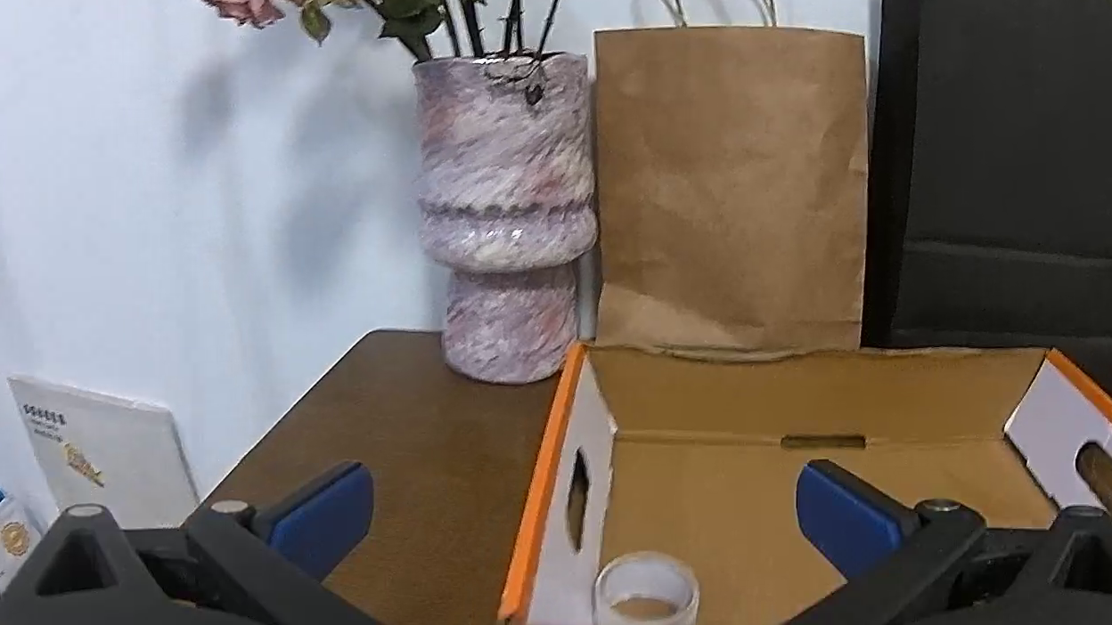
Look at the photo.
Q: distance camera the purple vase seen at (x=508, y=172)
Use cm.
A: 43.0 centimetres
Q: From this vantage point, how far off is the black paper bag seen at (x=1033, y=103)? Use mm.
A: 369 millimetres
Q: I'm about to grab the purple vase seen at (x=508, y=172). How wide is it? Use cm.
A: 12.5 centimetres
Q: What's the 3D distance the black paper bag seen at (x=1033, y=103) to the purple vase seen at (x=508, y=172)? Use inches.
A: 14.5 inches
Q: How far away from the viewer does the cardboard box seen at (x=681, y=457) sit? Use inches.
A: 15.9 inches
